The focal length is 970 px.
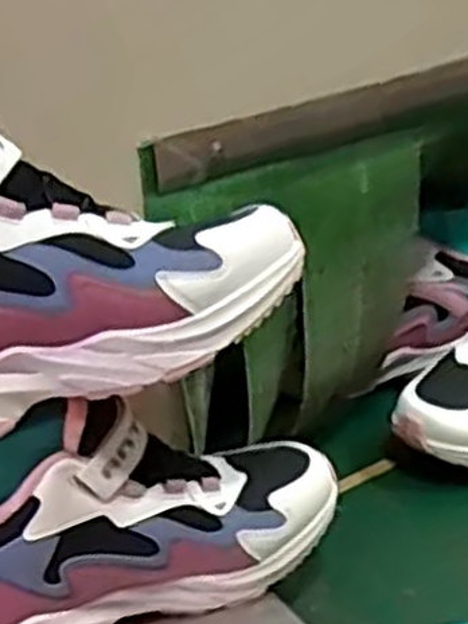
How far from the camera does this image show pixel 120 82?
0.56m

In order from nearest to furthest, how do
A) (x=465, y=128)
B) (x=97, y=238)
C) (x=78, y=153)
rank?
(x=97, y=238) < (x=78, y=153) < (x=465, y=128)

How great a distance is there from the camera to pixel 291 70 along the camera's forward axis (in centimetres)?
62.5

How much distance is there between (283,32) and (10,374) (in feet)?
0.92

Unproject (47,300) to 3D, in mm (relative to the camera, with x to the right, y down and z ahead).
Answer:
(-84, -5, 433)

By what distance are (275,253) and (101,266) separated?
8.6 centimetres

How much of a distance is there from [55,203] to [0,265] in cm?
3.8

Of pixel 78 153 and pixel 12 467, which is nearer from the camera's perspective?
pixel 12 467

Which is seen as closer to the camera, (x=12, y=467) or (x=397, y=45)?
(x=12, y=467)

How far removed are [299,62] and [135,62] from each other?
4.73 inches

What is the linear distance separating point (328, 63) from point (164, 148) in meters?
0.15

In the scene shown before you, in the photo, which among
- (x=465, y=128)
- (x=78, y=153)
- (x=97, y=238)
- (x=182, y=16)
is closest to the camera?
(x=97, y=238)

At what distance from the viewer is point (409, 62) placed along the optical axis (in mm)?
664

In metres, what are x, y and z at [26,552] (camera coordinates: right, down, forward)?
(-0.104, 0.120, 0.473)

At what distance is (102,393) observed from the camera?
45.5cm

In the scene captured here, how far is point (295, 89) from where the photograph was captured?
63.8 centimetres

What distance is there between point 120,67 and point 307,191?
13.6cm

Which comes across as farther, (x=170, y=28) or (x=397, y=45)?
(x=397, y=45)

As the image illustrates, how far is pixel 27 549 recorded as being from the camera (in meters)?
0.47

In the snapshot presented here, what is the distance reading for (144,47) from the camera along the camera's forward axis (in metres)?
0.54

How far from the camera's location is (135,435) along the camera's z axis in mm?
497

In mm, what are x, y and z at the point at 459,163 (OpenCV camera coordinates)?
(156, -102, 706)

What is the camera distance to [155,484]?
50.4 cm
